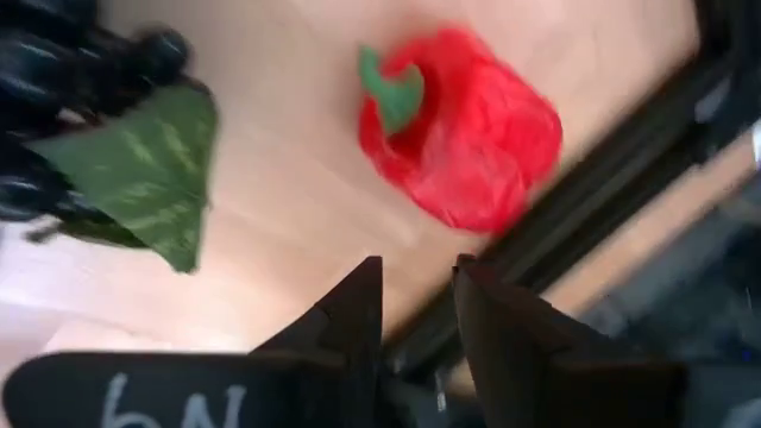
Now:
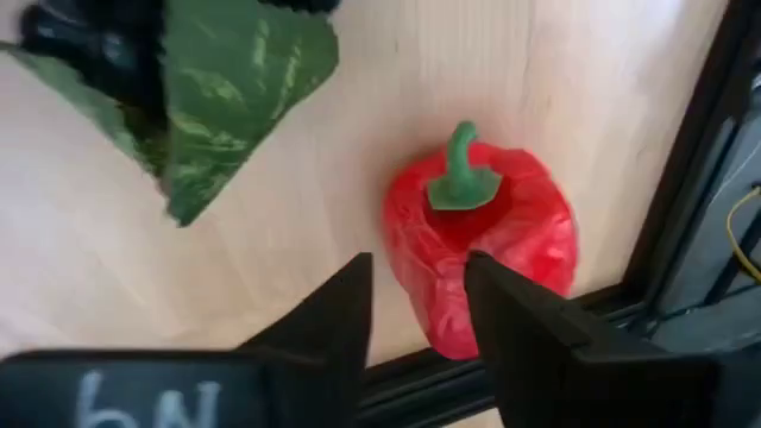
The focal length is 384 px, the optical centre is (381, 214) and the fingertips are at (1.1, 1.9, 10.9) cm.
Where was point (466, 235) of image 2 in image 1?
[417, 144]
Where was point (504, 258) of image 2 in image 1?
[450, 151]
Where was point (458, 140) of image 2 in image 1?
[367, 72]
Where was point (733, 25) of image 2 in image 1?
out of view
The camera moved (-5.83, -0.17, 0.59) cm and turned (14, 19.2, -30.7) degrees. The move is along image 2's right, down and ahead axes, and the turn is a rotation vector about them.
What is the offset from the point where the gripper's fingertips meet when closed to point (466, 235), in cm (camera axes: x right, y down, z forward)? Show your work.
In image 1: (417, 144)
Lens distortion: small
With the camera's turn undone = (417, 144) rotated by (-14, -19.2, 30.7) degrees = (299, 229)
Disparity in x = 299 - 466 = -167 px
Pixels from centre = 299 - 381 = -82 px
Depth = (focal length · move right - pixels from centre · move ahead) / disparity = (384 · (-5.83) - (-82) · 0.59) / (-167) = (-2238.72 - (-48.38)) / (-167) = -2190.34 / (-167) = 13.1 cm
Right of the camera = (x - centre x) · depth / focal length = (466 - 381) · 13.1 / 384 = 2.9 cm
Down from the camera = (y - centre y) · depth / focal length = (235 - 214) · 13.1 / 384 = 0.7 cm
Offset = (right, down, depth) - fingertips = (2.9, 0.7, 13.1) - (1.1, 1.9, 10.9) = (1.8, -1.2, 2.2) cm
Between the fingers? no
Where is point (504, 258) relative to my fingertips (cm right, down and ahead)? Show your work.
In image 1: (450, 151)
Lens distortion: small
With the camera's turn undone = (450, 151) rotated by (-14, -19.2, 30.7) degrees = (323, 252)
Disparity in x = 323 - 504 = -181 px
Pixels from centre = 323 - 381 = -58 px
Depth = (focal length · move right - pixels from centre · move ahead) / disparity = (384 · (-5.83) - (-58) · 0.59) / (-181) = (-2238.72 - (-34.22)) / (-181) = -2204.5 / (-181) = 12.2 cm
Right of the camera = (x - centre x) · depth / focal length = (504 - 381) · 12.2 / 384 = 3.9 cm
Down from the camera = (y - centre y) · depth / focal length = (258 - 214) · 12.2 / 384 = 1.4 cm
Offset = (right, down, depth) - fingertips = (3.9, 1.4, 12.2) - (1.1, 1.9, 10.9) = (2.8, -0.5, 1.3) cm
Between the fingers? maybe
